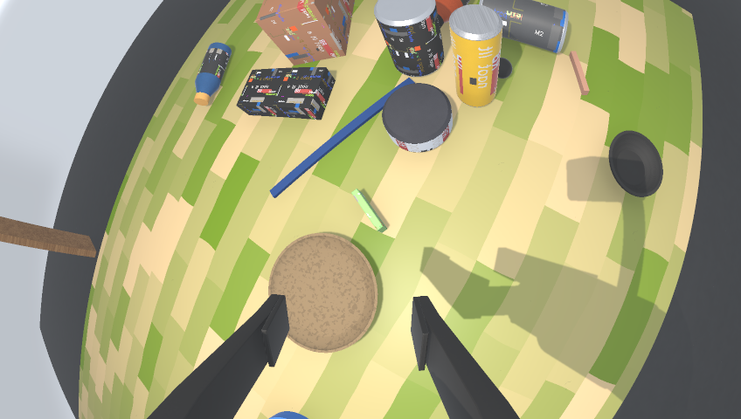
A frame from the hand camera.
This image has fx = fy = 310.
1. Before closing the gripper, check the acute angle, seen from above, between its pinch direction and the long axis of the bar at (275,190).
35 degrees
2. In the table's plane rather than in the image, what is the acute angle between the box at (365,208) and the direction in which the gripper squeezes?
56 degrees
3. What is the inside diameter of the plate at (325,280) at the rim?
0.141 m
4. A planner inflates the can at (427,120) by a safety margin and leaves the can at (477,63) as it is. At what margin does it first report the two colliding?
0.019 m
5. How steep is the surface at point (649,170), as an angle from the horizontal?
36 degrees
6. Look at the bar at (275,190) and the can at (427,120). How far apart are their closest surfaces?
0.009 m
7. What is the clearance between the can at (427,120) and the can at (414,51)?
0.030 m
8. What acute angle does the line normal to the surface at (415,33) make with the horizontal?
0 degrees
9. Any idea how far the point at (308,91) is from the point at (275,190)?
0.147 m
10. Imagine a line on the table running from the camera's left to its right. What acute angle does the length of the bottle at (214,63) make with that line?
84 degrees
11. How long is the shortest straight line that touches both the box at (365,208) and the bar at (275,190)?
0.078 m
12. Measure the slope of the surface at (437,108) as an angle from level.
0 degrees
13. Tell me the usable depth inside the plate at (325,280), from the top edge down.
0.014 m
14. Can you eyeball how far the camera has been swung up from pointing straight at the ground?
21 degrees
